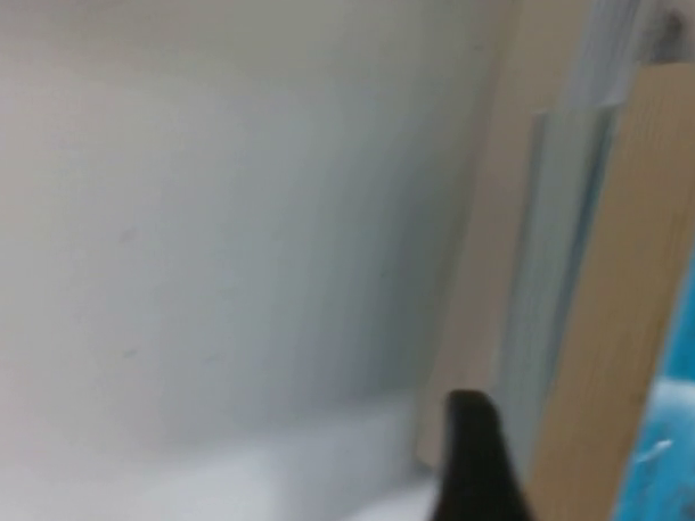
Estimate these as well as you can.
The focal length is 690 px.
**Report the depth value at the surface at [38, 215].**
15.8 centimetres

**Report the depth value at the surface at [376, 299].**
24.6 centimetres

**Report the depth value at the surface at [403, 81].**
23.6 centimetres

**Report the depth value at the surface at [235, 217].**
19.7 centimetres

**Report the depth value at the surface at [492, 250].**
25.6 centimetres

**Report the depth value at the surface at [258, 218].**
20.3 centimetres

